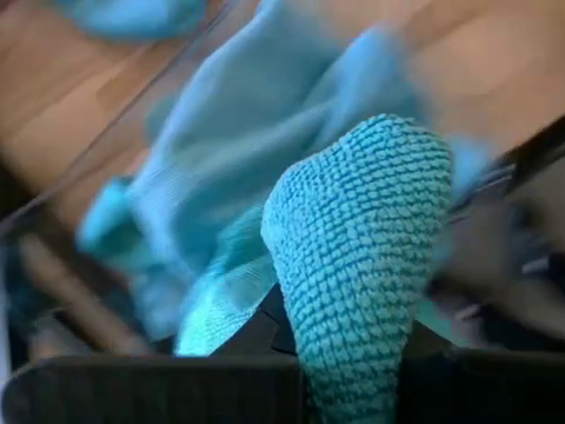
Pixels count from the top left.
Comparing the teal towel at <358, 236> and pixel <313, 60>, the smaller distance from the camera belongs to the teal towel at <358, 236>.
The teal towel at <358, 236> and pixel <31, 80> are 12.1 in apart.
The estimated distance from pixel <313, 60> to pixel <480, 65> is 6.6 in.
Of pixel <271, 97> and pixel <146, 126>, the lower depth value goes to pixel <271, 97>.
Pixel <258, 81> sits 7.5 in from the camera.
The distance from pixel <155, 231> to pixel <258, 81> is 3.5 in.
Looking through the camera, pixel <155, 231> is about 7.1 in away.
